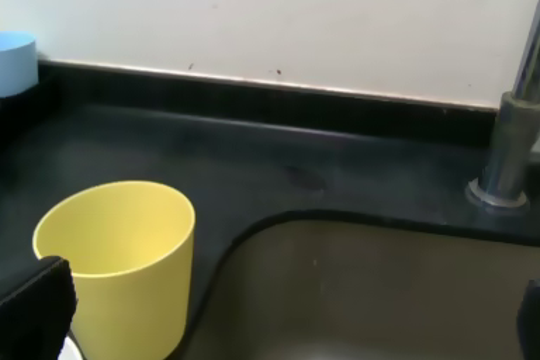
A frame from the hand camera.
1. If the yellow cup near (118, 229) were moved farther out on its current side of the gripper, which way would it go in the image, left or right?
Left.
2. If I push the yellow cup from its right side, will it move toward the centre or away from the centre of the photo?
Away from the centre.
